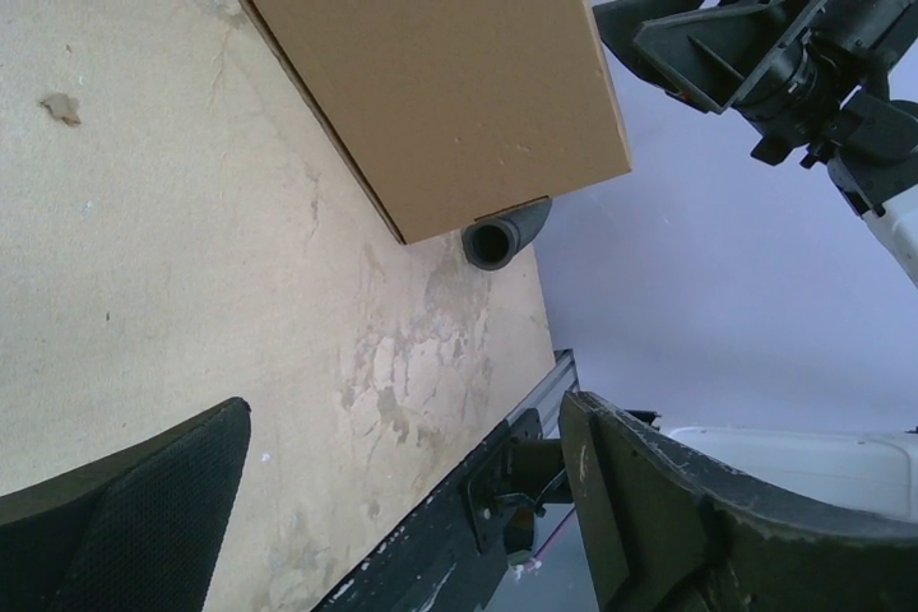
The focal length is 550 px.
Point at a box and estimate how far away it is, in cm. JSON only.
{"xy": [458, 89], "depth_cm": 36.2}
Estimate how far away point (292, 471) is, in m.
0.322
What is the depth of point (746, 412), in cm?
72.8
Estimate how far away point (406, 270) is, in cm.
46.3
